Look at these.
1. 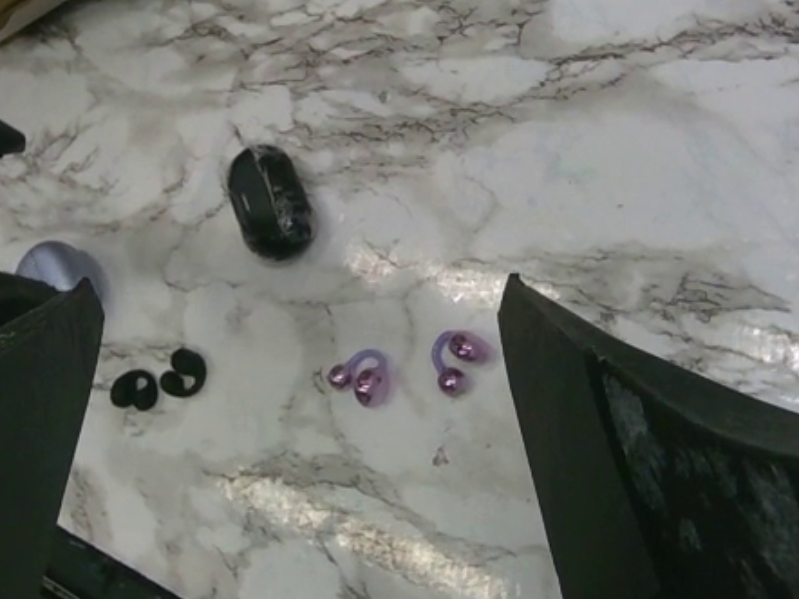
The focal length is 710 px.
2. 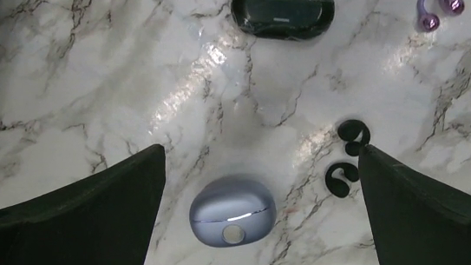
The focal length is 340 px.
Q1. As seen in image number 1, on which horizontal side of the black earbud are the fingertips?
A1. Right.

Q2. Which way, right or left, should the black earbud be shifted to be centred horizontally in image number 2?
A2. Left.

